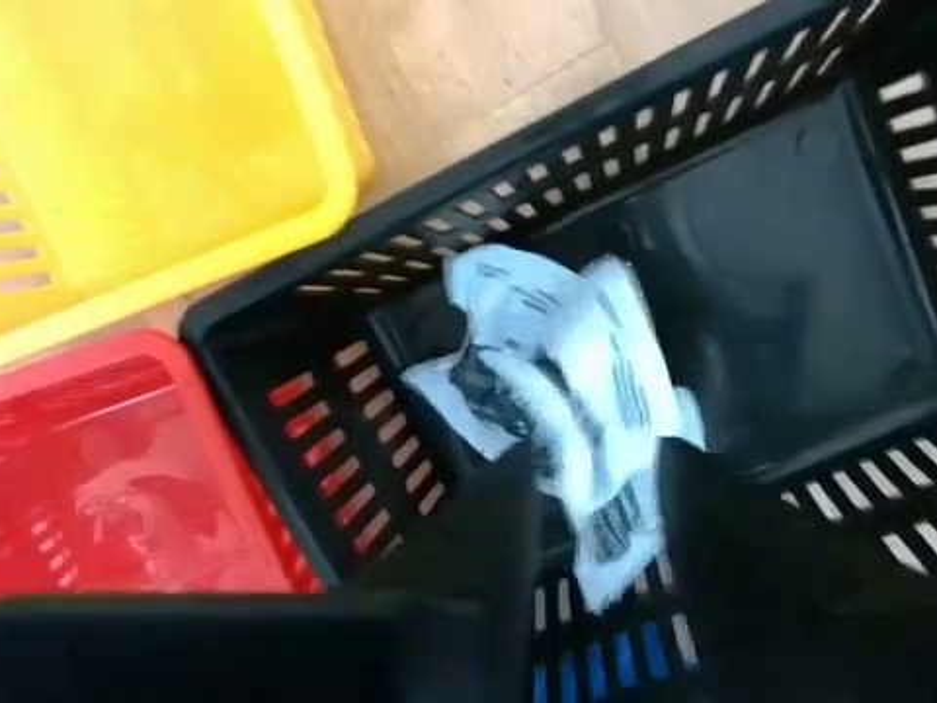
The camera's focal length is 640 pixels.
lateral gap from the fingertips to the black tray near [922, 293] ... right: 8 cm
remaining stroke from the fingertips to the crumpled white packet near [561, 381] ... 3 cm
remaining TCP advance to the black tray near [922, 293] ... 5 cm
